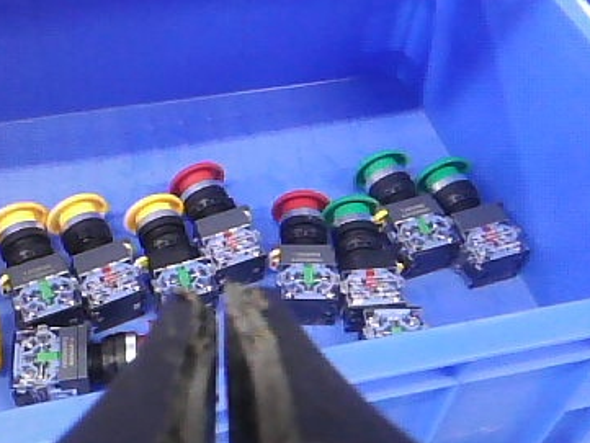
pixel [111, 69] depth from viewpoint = 21.1 inches
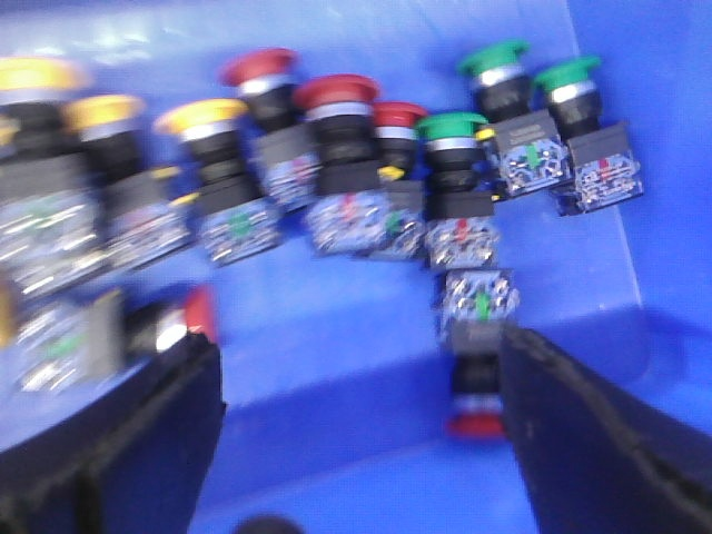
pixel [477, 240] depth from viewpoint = 10.6 inches
